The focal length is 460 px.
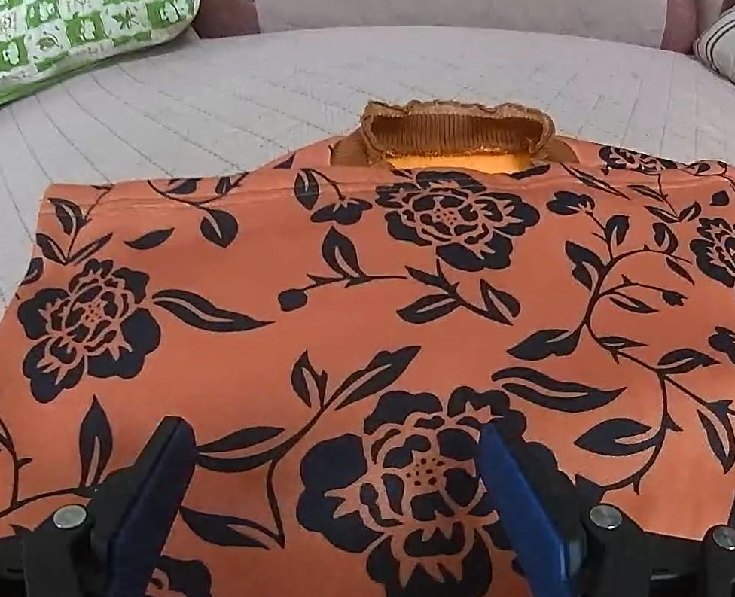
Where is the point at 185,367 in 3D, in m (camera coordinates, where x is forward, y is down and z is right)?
(0.154, 0.025, -0.064)

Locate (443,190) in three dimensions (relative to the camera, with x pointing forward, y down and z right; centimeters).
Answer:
(22.7, -5.4, 3.9)

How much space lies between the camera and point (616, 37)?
21.09 inches

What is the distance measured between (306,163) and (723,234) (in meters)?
0.242

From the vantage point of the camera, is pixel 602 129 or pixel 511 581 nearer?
pixel 511 581

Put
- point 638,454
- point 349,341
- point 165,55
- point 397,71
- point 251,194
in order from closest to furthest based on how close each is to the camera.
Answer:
point 638,454 < point 349,341 < point 251,194 < point 397,71 < point 165,55

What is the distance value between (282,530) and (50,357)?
11.9 cm

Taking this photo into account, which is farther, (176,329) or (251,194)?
(251,194)

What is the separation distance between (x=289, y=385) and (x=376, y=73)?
0.335 meters

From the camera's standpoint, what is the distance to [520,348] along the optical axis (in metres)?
0.160

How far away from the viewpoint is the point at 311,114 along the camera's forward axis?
0.329m

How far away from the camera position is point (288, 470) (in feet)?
0.427

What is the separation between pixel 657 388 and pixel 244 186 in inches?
8.27

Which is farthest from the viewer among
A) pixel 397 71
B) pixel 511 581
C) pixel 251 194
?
pixel 397 71

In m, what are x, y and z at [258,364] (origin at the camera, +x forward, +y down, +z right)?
(0.156, 0.023, -0.037)

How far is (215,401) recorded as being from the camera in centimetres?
14.6

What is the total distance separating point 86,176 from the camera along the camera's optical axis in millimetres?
288

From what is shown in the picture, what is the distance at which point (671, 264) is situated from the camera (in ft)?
0.628

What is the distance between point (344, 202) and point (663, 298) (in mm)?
156

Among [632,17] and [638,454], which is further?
[632,17]

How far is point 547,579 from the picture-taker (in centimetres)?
6.8

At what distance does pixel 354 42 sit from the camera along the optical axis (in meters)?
0.457

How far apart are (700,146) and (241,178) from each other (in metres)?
0.387
